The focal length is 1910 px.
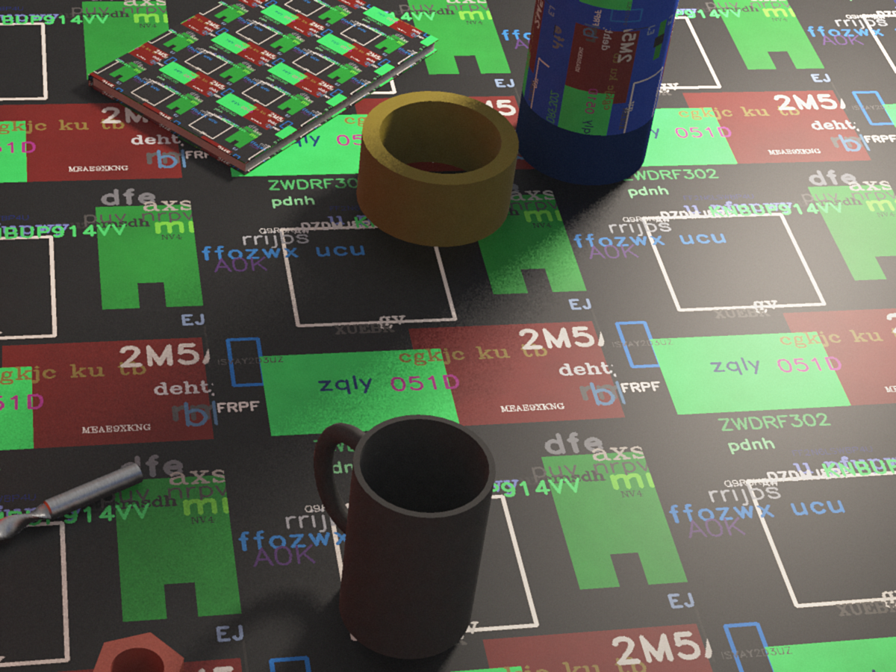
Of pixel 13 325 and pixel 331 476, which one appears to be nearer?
pixel 331 476

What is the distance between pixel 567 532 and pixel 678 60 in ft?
1.55

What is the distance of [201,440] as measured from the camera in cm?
103.0

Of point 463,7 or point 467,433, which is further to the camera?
point 463,7

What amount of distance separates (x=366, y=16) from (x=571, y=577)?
0.51 meters

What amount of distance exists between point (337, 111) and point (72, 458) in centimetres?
35.6

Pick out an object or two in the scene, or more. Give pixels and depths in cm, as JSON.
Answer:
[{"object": "mug", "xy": [402, 549], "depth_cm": 88.2}]

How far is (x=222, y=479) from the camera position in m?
1.01

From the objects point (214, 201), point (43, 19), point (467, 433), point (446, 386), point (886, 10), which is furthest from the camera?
point (886, 10)

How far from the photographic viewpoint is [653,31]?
117.0cm

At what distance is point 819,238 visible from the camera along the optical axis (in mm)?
1220

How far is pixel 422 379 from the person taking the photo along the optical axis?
1.08m

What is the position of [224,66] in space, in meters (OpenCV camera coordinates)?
(-0.150, -0.180, 1.277)

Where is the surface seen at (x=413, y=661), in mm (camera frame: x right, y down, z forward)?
(-17, 159, 934)

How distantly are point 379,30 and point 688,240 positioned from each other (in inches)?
11.02

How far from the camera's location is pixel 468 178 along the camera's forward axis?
1150 millimetres

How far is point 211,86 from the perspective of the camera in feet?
4.13

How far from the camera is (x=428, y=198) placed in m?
1.15
